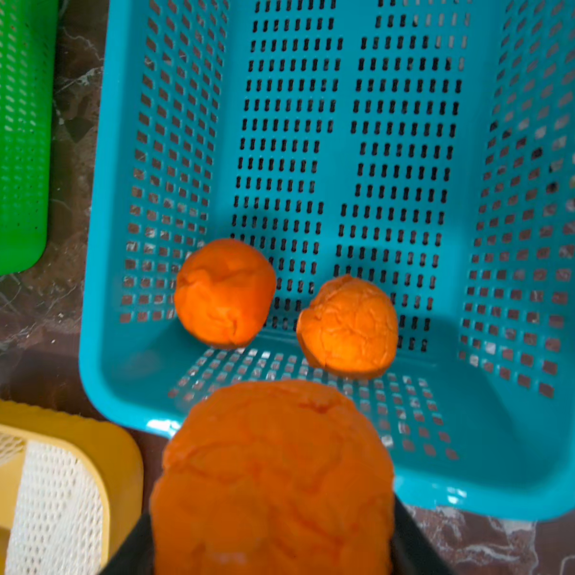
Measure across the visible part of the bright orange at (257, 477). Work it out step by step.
Physical size ~ 5.0 cm
Endpoints: (160, 477), (393, 477)
Size in the image = 393 - 160 = 233 px
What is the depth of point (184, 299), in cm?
21.6
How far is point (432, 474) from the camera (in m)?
0.15
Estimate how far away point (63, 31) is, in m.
0.32
